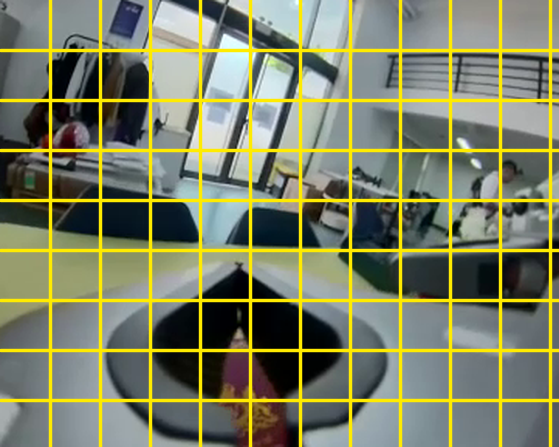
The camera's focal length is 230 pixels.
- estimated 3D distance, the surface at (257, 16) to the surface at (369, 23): 2.63 m
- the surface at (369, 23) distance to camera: 3.60 m
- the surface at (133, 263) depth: 0.45 m
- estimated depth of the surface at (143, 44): 1.83 m
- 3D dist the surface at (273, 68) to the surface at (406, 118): 3.64 m
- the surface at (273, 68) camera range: 3.27 m
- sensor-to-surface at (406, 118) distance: 5.01 m
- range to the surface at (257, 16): 2.63 m
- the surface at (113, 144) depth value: 1.71 m
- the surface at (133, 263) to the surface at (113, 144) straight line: 1.92 m
